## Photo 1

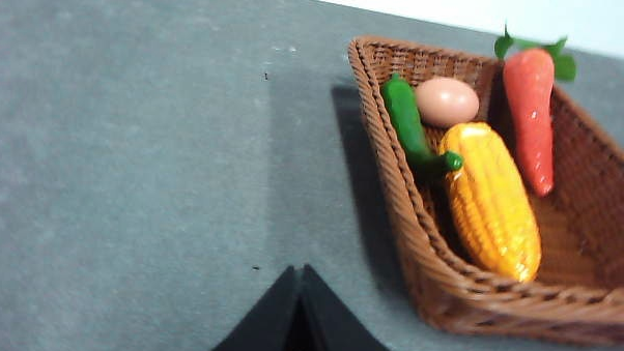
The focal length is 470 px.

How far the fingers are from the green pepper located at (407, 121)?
27.0 centimeters
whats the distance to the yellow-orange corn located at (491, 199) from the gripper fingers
19.3 centimeters
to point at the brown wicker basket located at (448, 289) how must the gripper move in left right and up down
right: 6.6 centimeters / down: 5.6 centimeters
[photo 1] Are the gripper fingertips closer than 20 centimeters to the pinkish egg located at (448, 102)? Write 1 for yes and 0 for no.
0
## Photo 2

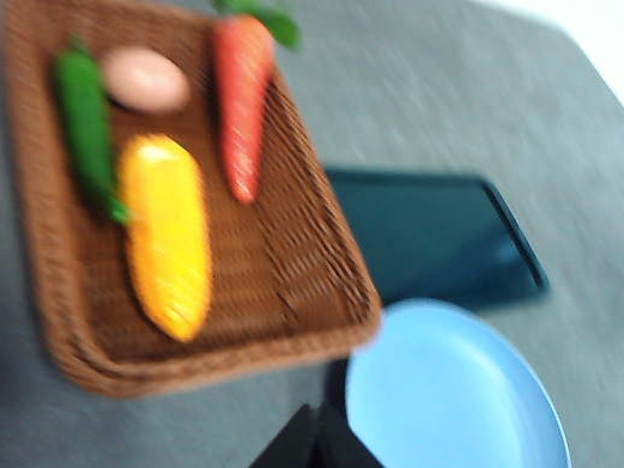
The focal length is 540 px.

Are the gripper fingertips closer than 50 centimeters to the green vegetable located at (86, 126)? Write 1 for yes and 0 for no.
1
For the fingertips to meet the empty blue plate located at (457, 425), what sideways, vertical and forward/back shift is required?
right: 10.8 centimeters / down: 17.6 centimeters / forward: 25.2 centimeters
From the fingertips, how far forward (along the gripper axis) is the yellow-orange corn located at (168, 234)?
20.6 centimeters
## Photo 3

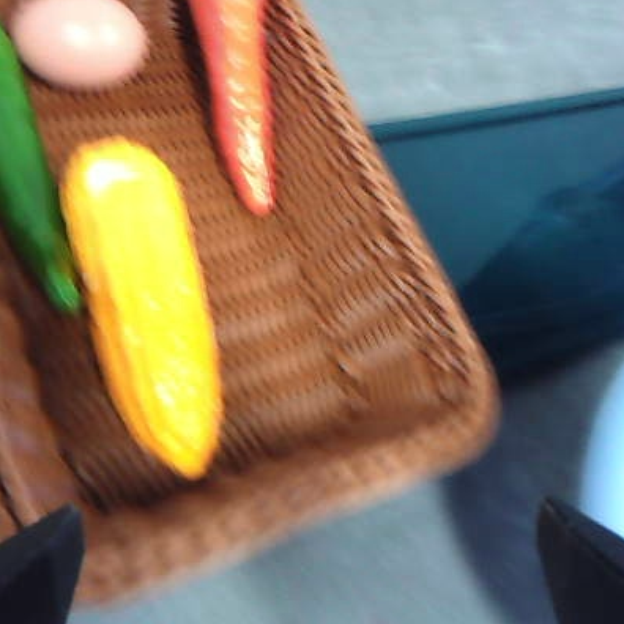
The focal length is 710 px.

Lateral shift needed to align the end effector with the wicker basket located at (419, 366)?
right: 4.6 centimeters
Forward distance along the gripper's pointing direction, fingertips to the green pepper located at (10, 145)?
21.1 centimeters
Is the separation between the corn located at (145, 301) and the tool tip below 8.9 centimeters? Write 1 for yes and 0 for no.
0
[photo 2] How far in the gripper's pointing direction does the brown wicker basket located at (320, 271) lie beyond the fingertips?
25.4 centimeters
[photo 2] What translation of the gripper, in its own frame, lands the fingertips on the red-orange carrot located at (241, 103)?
left: 5.8 centimeters / up: 5.7 centimeters / forward: 33.2 centimeters
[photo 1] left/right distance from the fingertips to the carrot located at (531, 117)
right: 19.3 centimeters
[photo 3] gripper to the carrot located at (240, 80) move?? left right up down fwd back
left: 3.6 centimeters / up: 7.1 centimeters / forward: 26.4 centimeters
